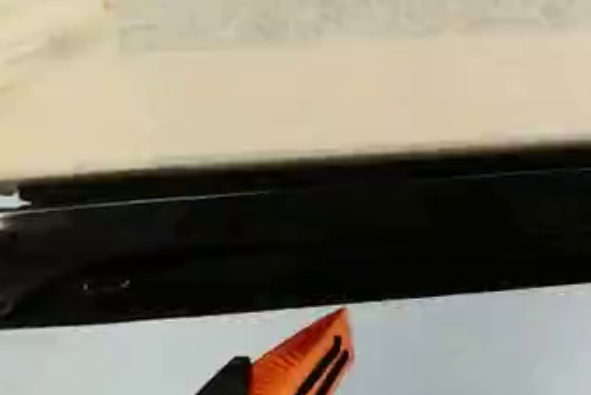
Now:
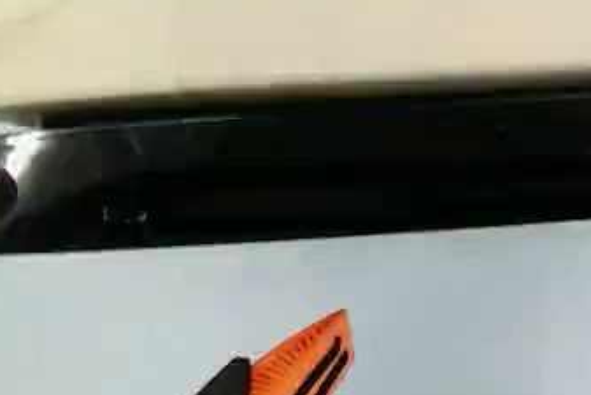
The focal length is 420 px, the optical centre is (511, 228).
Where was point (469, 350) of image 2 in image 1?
[466, 353]
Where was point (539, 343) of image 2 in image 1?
[536, 346]
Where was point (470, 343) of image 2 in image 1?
[468, 346]
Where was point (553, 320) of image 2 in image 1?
[551, 323]
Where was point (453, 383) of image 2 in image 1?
[450, 386]
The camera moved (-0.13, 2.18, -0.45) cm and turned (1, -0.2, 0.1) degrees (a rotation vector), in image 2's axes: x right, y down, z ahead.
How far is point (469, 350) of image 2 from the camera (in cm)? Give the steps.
Match in image 1: (466, 353)
Lens distortion: small
Without the rotation = (466, 353) rotated by (-1, 0.2, -0.1) degrees = (467, 361)
Disparity in y = 361 - 350 = 11 px
Pixels from centre = 361 - 228 = 133 px
Depth = (focal length × move down - pixels from centre × move ahead) / disparity = (420 × 2.18 - 133 × (-0.45)) / 11 = (915.6 - (-59.85)) / 11 = 975.45 / 11 = 88.7 cm
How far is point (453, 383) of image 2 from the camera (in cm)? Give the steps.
Match in image 1: (450, 386)
Lens distortion: small
Without the rotation = (450, 386) rotated by (-1, 0.2, -0.1) degrees = (451, 394)
Disparity in y = 394 - 383 = 11 px
Pixels from centre = 394 - 228 = 166 px
Depth = (focal length × move down - pixels from centre × move ahead) / disparity = (420 × 2.18 - 166 × (-0.45)) / 11 = (915.6 - (-74.7)) / 11 = 990.3 / 11 = 90.0 cm
